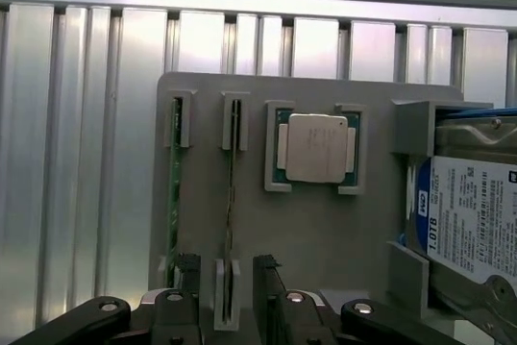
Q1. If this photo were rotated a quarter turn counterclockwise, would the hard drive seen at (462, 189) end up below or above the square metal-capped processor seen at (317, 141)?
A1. above

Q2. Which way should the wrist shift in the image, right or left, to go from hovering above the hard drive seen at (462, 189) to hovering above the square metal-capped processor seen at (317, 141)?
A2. left

